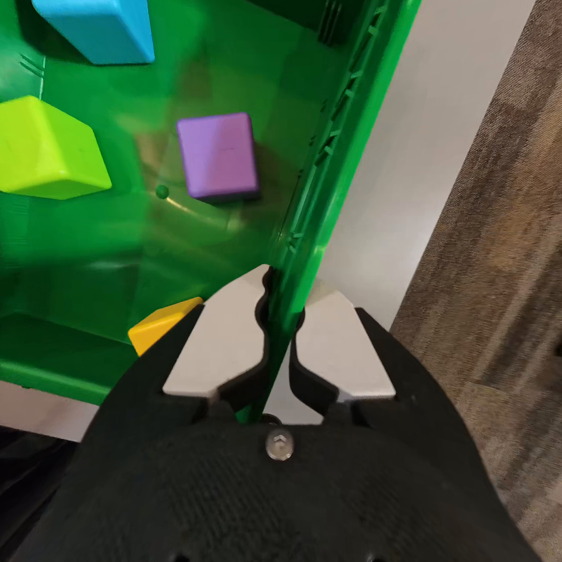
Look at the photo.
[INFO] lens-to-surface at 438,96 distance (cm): 16.8
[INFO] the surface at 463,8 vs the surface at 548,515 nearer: surface at 463,8
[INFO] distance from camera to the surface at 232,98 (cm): 16.3
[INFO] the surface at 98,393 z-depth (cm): 15.6
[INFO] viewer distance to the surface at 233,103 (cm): 16.4
